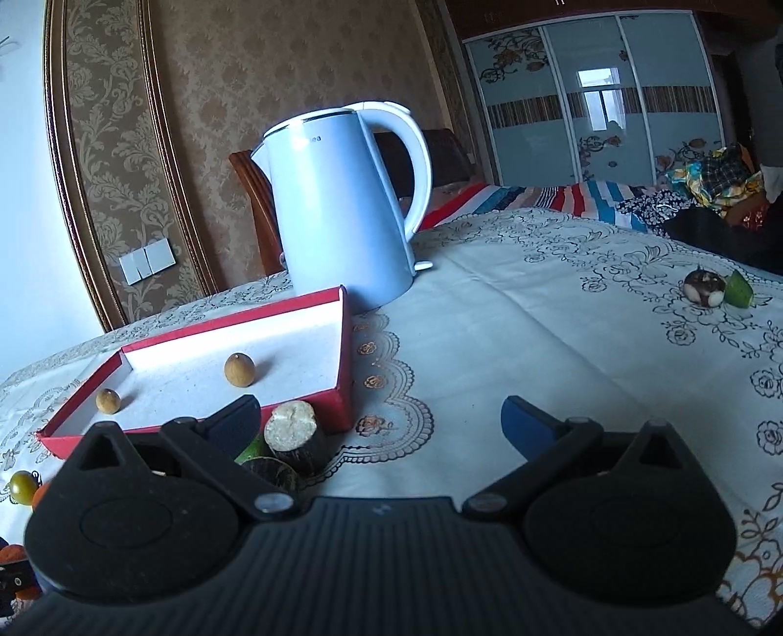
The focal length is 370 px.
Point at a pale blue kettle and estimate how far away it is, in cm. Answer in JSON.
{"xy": [343, 228], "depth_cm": 40.1}
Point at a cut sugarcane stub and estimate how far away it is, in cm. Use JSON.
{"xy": [294, 438], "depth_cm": 19.2}
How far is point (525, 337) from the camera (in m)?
0.28
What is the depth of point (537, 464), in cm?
6.7
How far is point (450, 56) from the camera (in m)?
2.54
